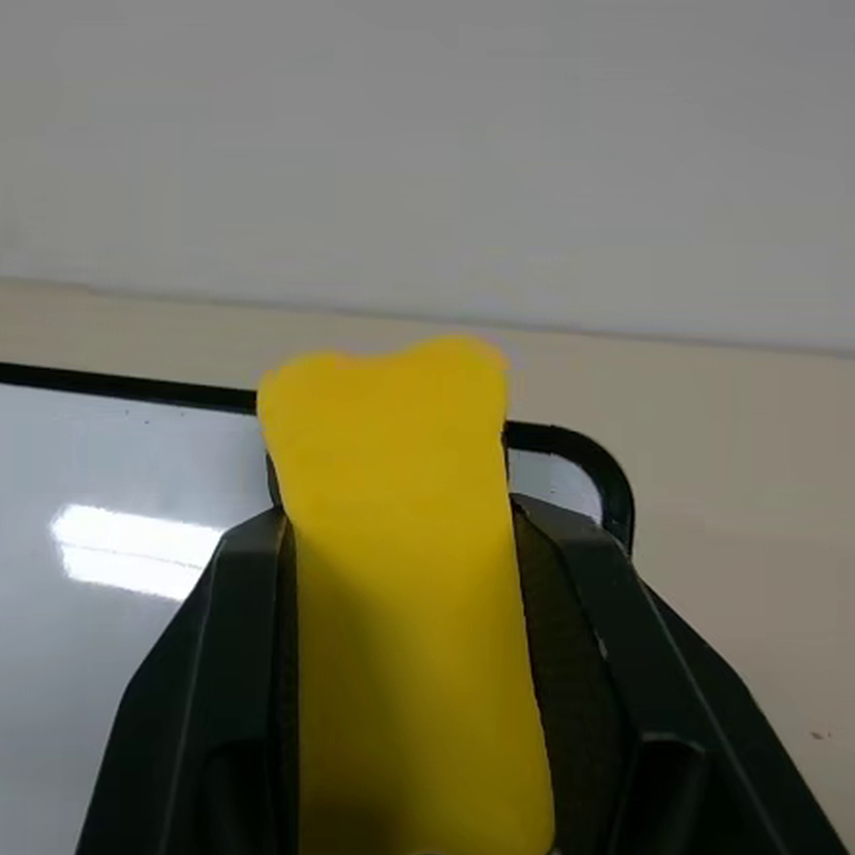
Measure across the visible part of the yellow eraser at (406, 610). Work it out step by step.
Real size ≈ 6.3 cm
Edge pixels: (383, 355), (429, 853)
Size in the image = √((429 − 383)² + (853 − 355)²) = 500 px
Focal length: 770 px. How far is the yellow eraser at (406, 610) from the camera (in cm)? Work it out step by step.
Depth = focal length × real size / size in the image = 770 × 6.3 / 500 = 9.7 cm
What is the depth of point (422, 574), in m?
0.091
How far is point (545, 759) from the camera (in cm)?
8.4
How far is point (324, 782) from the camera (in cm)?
8.6
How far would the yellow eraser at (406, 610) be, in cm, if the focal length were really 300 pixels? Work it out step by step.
Depth = focal length × real size / size in the image = 300 × 6.3 / 500 = 3.8 cm
